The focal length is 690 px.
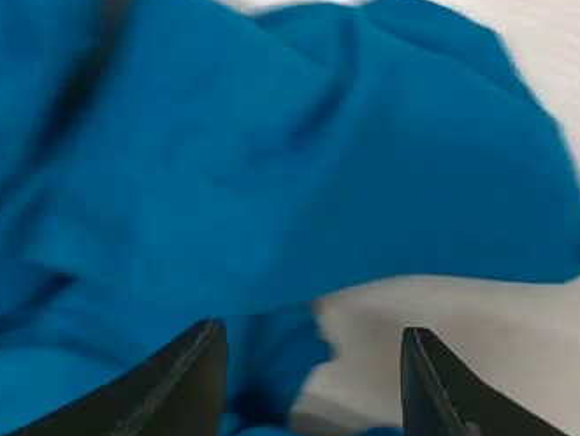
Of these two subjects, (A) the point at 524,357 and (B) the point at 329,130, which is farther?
(A) the point at 524,357

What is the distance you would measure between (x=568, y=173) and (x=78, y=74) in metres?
0.152

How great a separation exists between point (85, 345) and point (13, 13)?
99 mm

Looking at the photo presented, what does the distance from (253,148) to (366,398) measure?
102 mm

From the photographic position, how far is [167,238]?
200 millimetres

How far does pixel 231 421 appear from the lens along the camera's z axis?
0.743 ft

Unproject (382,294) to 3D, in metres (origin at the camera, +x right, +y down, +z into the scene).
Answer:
(0.031, 0.026, 0.230)

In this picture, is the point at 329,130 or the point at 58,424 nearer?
the point at 58,424

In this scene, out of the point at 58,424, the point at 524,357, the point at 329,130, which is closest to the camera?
the point at 58,424

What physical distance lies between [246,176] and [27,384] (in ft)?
0.313

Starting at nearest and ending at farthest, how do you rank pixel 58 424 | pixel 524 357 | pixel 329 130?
pixel 58 424 → pixel 329 130 → pixel 524 357

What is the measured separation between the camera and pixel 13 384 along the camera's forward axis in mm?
215

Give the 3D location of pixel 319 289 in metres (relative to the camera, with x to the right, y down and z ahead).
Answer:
(0.009, 0.021, 0.205)

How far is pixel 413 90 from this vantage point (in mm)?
187

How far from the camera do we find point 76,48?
203mm

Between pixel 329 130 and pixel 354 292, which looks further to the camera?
pixel 354 292

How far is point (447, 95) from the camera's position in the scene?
0.188 m

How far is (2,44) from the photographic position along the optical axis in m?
0.193

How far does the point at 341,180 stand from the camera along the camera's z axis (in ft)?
0.624

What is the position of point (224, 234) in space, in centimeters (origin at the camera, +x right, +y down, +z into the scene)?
(-1.8, 0.5, 19.6)

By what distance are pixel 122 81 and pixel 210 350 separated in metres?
0.099

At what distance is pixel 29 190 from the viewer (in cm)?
21.2

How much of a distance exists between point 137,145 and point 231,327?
6.1cm
